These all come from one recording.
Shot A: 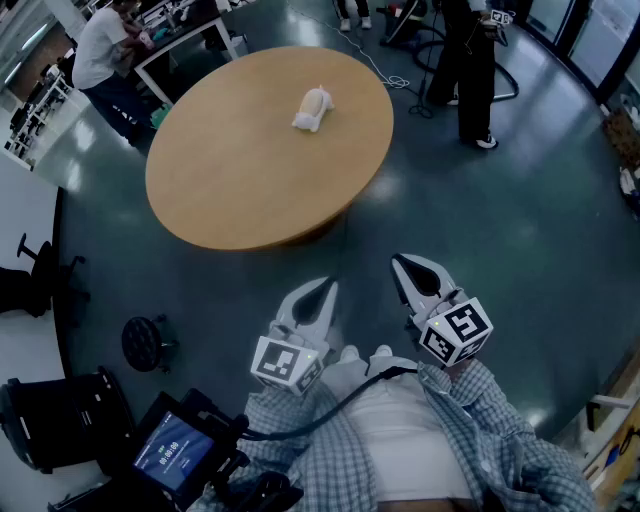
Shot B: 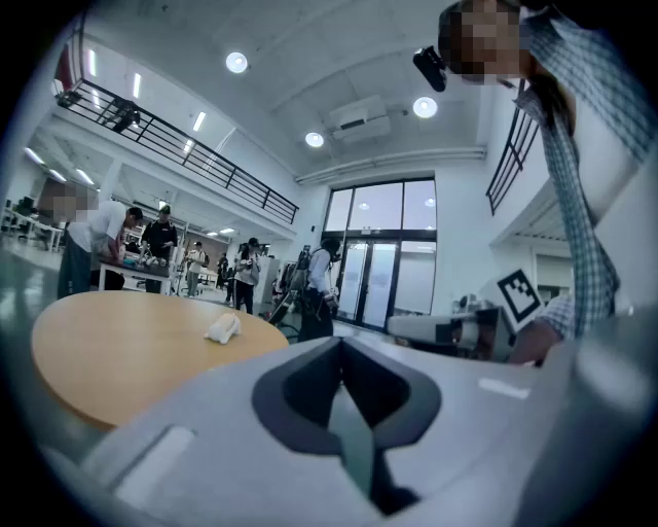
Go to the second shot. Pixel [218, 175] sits 2.9 meters from the camera.
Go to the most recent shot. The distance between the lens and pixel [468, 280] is 2.4 meters.
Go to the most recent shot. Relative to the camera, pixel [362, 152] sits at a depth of 3.9 meters.
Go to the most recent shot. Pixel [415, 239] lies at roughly 3.2 meters from the camera.
